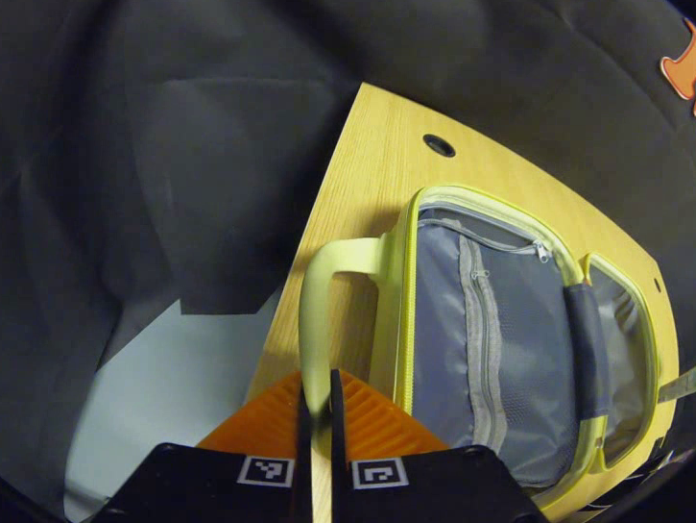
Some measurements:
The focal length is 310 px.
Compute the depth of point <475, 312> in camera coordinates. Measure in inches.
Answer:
9.0 inches.
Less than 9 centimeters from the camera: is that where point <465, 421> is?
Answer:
No.
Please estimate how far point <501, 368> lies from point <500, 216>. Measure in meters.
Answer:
0.160 meters.
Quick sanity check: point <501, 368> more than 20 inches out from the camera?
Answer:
No.
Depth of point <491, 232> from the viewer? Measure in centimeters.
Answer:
27.4 centimeters.
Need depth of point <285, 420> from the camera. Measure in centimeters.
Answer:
9.4 centimeters.
